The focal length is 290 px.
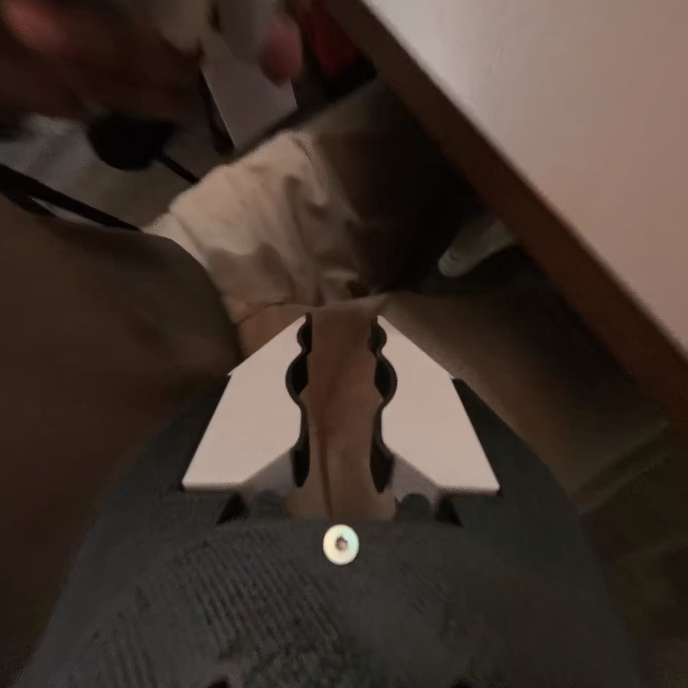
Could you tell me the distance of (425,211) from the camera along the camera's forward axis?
0.275 meters

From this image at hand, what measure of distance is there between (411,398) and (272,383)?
0.139ft

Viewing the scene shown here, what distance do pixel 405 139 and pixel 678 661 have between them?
109.1cm

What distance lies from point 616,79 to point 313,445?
21.8cm

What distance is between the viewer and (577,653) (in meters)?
0.039

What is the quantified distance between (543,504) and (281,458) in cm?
5.7

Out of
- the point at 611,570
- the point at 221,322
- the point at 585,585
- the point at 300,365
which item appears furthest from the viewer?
the point at 611,570

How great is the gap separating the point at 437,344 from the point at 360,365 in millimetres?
61

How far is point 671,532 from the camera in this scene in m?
0.609

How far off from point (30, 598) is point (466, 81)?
22.6 cm

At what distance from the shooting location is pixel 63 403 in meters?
0.113

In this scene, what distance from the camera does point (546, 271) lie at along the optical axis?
0.356 ft

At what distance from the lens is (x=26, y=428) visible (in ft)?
0.334

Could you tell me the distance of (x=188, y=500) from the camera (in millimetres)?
60

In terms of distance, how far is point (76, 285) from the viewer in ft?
0.456

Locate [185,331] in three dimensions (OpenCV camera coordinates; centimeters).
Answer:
(-9.8, -0.8, 18.0)

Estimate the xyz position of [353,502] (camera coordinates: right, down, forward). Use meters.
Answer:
(0.007, 0.105, 0.193)

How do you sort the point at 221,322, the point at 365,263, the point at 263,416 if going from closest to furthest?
1. the point at 263,416
2. the point at 221,322
3. the point at 365,263

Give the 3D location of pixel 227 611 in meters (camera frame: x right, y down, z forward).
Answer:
(-0.017, 0.039, 0.043)

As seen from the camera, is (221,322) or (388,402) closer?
(388,402)

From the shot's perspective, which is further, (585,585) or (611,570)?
(611,570)

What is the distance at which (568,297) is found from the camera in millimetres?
104
